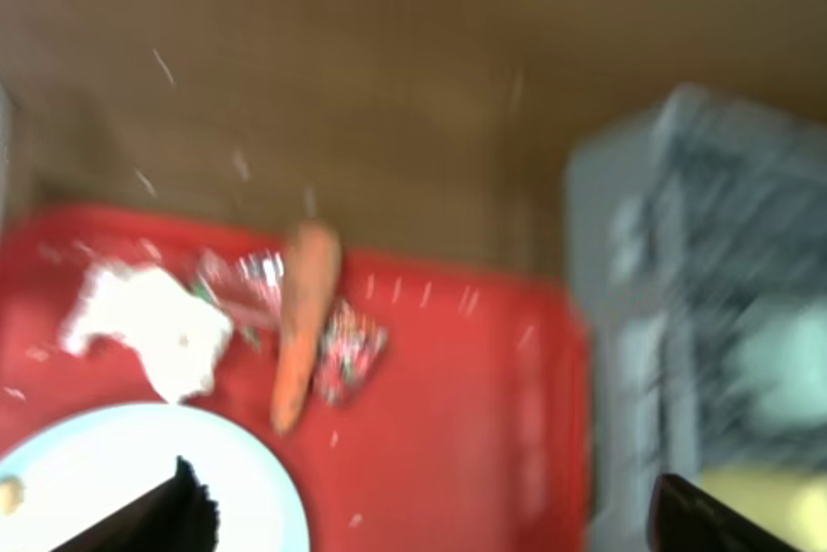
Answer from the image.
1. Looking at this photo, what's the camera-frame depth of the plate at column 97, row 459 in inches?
About 12.1in.
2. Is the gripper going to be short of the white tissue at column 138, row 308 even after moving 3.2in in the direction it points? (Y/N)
Y.
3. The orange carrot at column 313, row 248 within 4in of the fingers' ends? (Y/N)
N.
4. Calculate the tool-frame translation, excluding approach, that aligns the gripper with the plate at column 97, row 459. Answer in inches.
Left: 7.4in and down: 5.5in.
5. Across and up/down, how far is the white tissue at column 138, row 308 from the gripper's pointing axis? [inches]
Left: 6.4in and down: 2.5in.
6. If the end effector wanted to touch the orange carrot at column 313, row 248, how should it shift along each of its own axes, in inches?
Left: 2.9in, down: 1.8in and forward: 9.8in.
